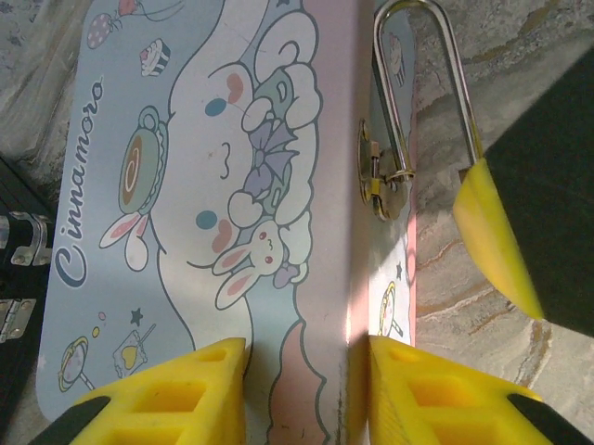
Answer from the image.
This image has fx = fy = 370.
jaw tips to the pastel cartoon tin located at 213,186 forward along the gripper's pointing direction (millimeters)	33
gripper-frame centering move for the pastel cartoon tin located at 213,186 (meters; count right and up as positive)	-0.028, 0.035
